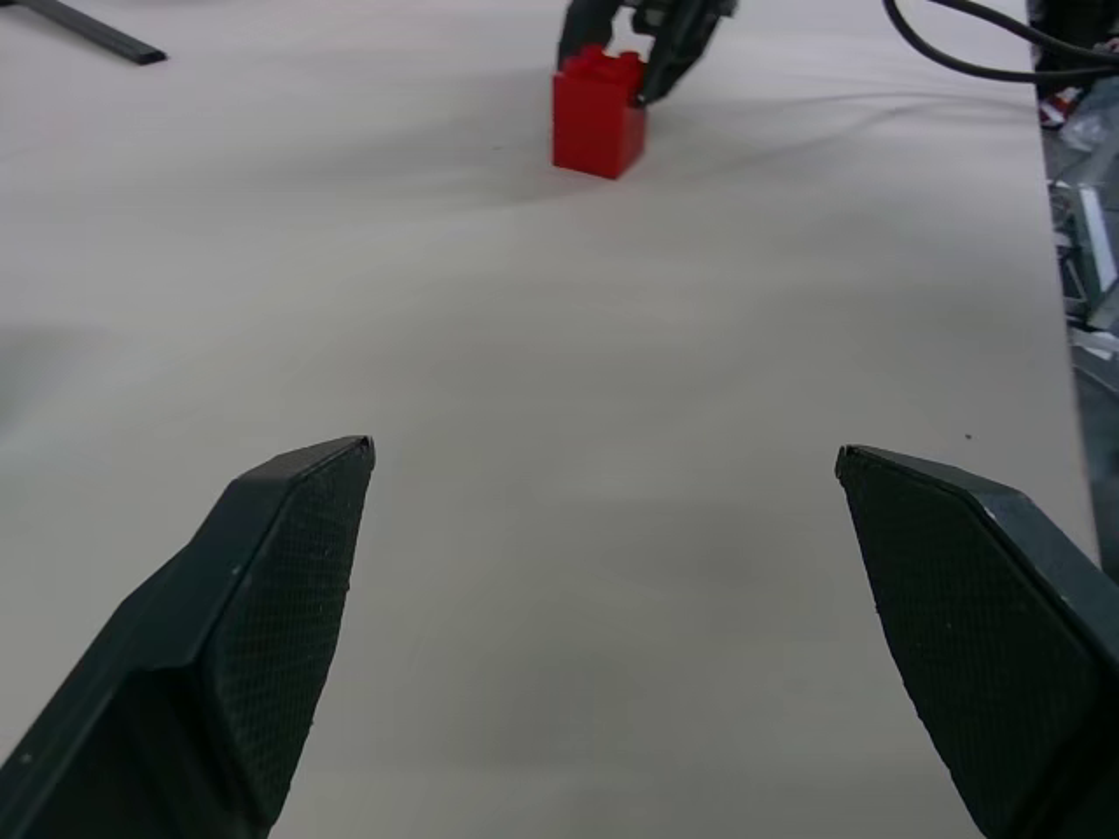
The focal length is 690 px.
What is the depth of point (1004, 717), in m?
0.065
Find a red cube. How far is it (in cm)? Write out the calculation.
Pixel: (598, 117)
Edge pixels: (597, 175), (601, 47)
Size in pixels = sqrt((601 - 597)^2 + (175 - 47)^2) = 128 px
Real size ≈ 5.0 cm
Depth = focal length * real size / size in pixels = 690 * 5.0 / 128 = 27.0 cm
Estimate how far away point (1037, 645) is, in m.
0.062
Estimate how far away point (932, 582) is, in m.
0.078
